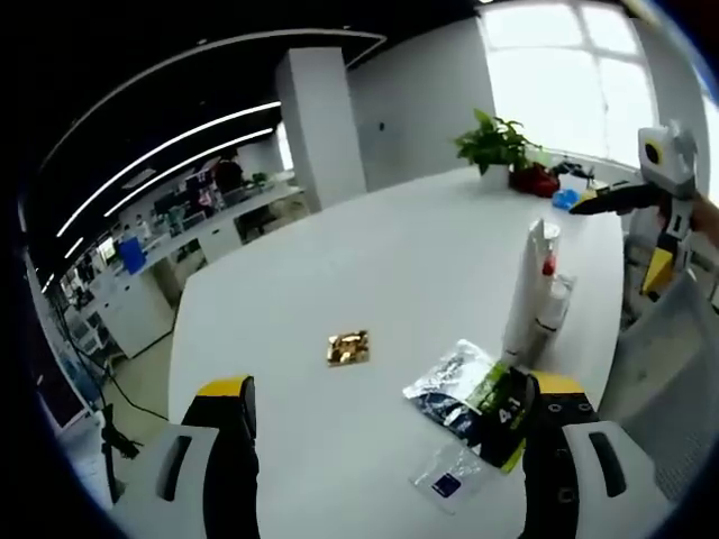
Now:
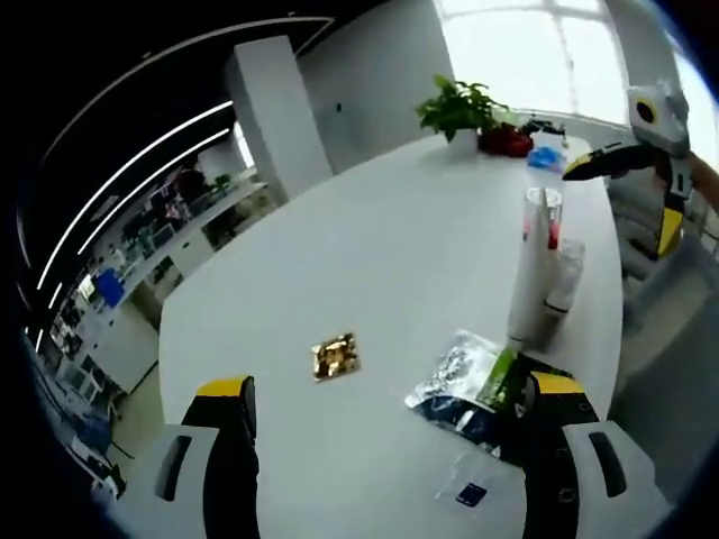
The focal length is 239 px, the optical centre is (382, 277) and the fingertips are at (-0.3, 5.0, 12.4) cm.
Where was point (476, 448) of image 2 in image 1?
[459, 443]
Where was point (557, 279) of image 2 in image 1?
[548, 300]
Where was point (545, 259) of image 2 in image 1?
[538, 283]
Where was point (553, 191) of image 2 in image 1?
[552, 225]
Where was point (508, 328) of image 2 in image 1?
[504, 341]
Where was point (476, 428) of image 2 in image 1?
[463, 425]
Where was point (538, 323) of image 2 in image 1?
[530, 340]
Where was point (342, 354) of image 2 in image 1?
[354, 346]
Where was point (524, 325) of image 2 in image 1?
[518, 339]
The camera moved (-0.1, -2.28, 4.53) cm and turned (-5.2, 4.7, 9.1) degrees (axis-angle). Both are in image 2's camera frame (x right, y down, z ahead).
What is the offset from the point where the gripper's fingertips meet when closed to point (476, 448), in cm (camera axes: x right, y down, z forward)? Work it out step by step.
Match in image 1: (459, 443)
Lens distortion: too large to triangulate
Depth by eye ≈ 17.3 cm
Right of the camera ≈ 9.1 cm
Down from the camera ≈ 16.5 cm
From the fingertips = (right, down, depth) - fingertips = (9.1, 16.5, 17.3) - (-0.3, 5.0, 12.4) = (9.4, 11.5, 4.9) cm
Between the fingers? no
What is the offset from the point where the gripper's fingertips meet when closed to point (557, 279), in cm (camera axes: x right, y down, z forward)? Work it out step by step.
Match in image 1: (548, 300)
Lens distortion: large, but it mostly cancels out here
Without the rotation = (548, 300) rotated by (5.2, -4.7, -9.1) degrees = (520, 254)
Parallax in x = 520 - 557 = -37 px
Pixels from centre = 520 - 382 = 138 px
Depth = (focal length * move right - pixels from centre * move ahead) / parallax = (239 * (-0.1) - 138 * 4.53) / (-37) = (-23.9 - 625.14) / (-37) = -649.04 / (-37) = 17.5 cm
Right of the camera ≈ 16.1 cm
Down from the camera ≈ 0.1 cm
From the fingertips = (right, down, depth) - fingertips = (16.1, 0.1, 17.5) - (-0.3, 5.0, 12.4) = (16.4, -4.9, 5.1) cm
Between the fingers? no
